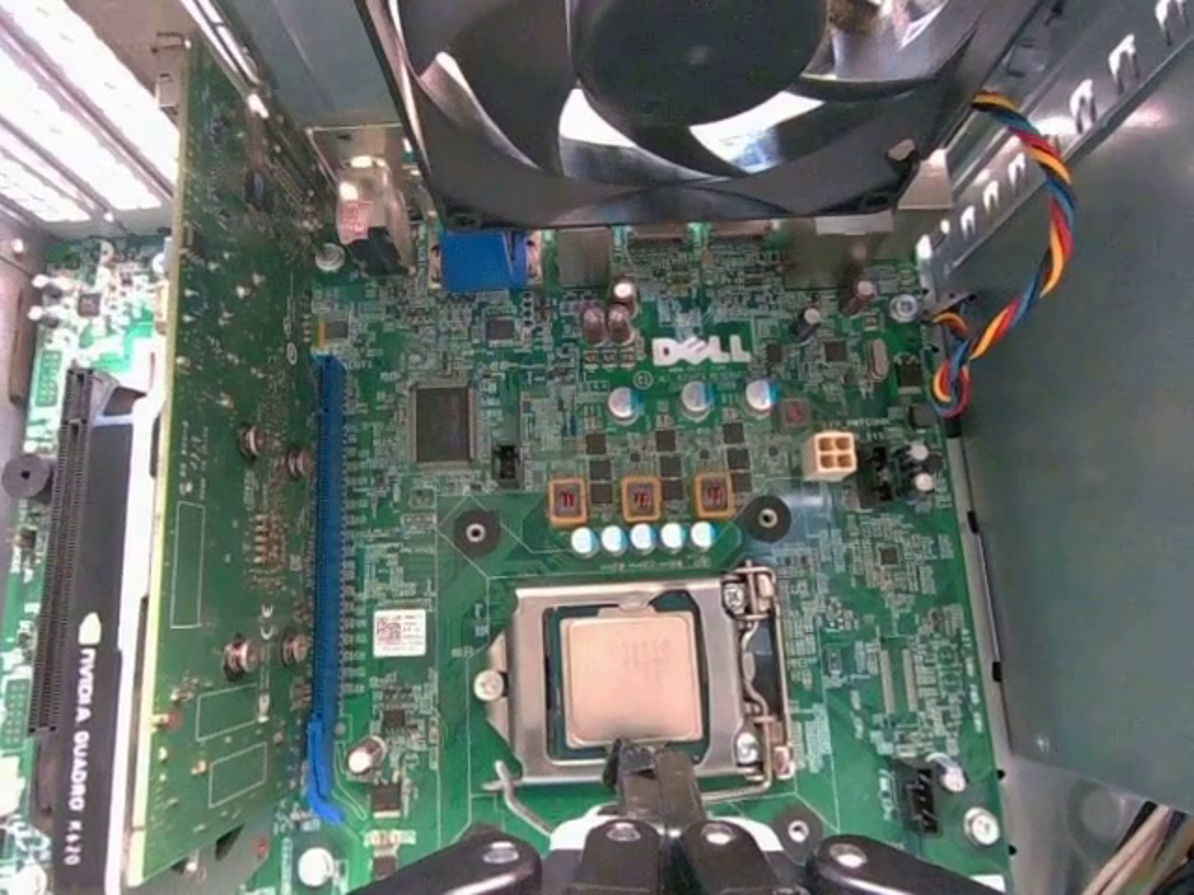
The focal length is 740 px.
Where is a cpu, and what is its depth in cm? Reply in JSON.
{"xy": [635, 677], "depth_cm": 17.6}
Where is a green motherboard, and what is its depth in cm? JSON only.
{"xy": [562, 413], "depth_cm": 19.6}
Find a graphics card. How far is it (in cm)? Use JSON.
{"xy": [94, 562], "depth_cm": 11.7}
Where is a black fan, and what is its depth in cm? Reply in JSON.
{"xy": [691, 96], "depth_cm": 11.6}
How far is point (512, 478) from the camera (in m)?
0.183
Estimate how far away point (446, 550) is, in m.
0.188
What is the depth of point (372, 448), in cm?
19.4
